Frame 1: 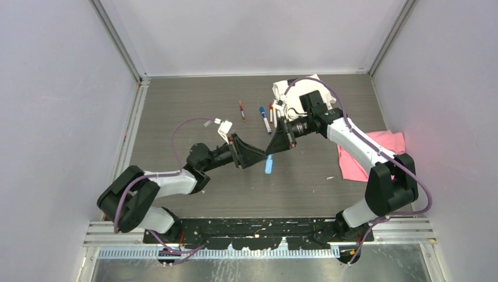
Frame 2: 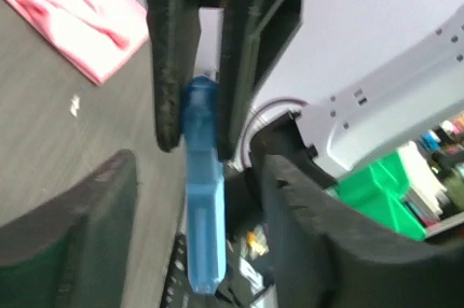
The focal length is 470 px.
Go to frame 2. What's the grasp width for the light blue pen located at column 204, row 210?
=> Best guess: 0.5 inches.
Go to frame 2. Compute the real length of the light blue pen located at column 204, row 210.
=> It comes to about 3.0 inches.
